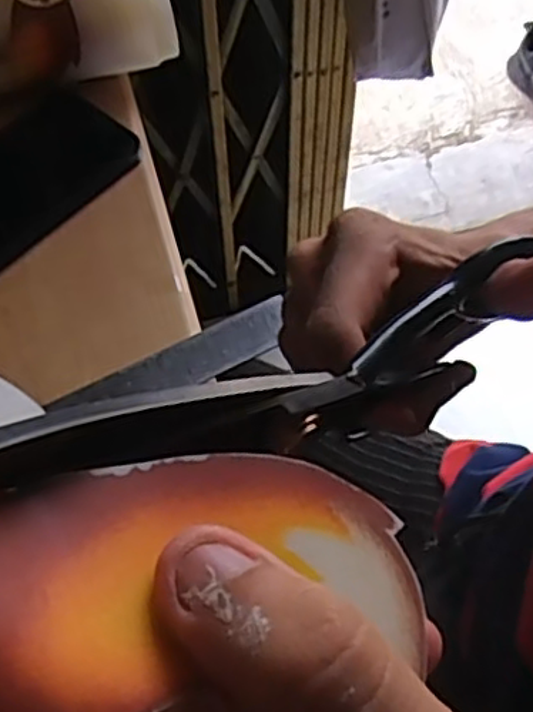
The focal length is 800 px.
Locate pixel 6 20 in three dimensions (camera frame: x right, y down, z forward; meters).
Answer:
(-0.152, -0.196, 0.509)

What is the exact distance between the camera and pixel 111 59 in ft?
1.759

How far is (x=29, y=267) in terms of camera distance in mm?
482

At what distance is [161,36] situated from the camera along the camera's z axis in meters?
0.542

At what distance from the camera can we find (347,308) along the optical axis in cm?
24.7

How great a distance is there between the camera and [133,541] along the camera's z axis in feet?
0.384

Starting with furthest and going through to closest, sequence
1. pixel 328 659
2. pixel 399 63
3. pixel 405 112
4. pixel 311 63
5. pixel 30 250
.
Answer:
pixel 405 112, pixel 311 63, pixel 399 63, pixel 30 250, pixel 328 659

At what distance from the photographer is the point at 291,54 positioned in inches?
39.18

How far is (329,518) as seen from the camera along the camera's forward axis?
0.126 m

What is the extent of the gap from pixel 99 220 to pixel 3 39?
0.391 feet

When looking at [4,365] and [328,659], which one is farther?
[4,365]

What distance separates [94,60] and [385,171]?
1.073 meters

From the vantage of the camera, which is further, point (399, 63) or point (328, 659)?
point (399, 63)

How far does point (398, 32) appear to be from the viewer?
2.589 feet

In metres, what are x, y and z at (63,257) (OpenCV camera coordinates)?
(-0.118, -0.056, 0.488)

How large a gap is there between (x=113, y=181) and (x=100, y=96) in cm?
6.7

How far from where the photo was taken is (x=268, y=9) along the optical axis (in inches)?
36.98

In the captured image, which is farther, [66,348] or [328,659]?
[66,348]

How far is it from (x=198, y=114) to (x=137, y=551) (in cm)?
96.8

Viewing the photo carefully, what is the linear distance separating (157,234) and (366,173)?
3.599ft

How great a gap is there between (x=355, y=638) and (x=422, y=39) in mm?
799

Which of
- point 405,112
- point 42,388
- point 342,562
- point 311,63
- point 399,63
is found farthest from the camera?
point 405,112

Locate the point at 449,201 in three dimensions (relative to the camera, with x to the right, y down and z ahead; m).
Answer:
(0.343, -0.285, 1.505)
